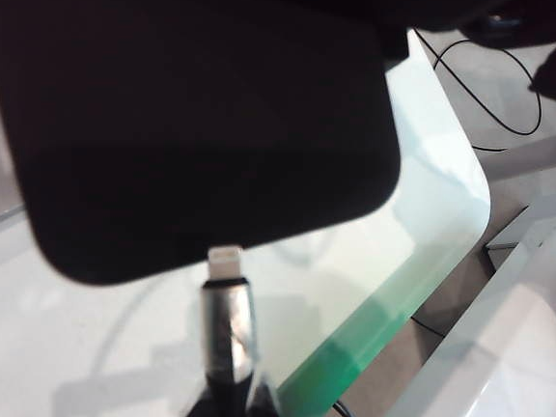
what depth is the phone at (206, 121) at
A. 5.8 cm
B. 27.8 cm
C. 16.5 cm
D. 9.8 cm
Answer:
D. 9.8 cm
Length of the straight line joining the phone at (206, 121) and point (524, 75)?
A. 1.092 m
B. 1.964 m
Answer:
B. 1.964 m
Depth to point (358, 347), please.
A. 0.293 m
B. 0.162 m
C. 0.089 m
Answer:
A. 0.293 m
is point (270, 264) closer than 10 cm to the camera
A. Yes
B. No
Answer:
B. No
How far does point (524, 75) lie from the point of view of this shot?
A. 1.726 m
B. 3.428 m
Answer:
A. 1.726 m
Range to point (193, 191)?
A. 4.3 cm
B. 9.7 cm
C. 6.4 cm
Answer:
B. 9.7 cm
